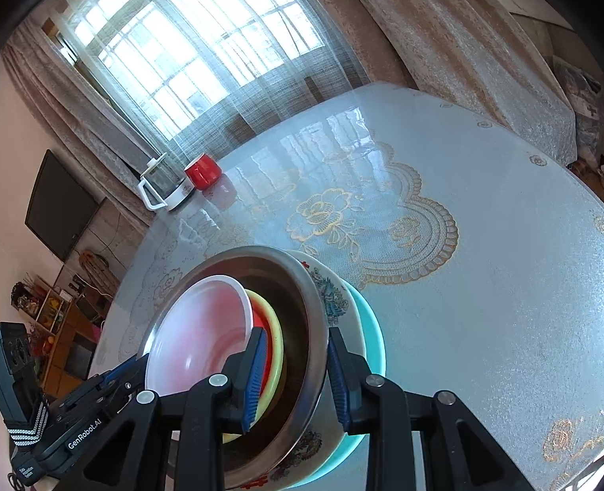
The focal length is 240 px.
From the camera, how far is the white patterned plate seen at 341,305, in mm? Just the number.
145

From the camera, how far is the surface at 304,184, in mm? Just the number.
379

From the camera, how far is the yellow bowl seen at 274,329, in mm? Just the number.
128

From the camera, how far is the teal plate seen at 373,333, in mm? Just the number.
152

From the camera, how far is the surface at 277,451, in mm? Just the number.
80

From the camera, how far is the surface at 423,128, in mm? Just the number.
331

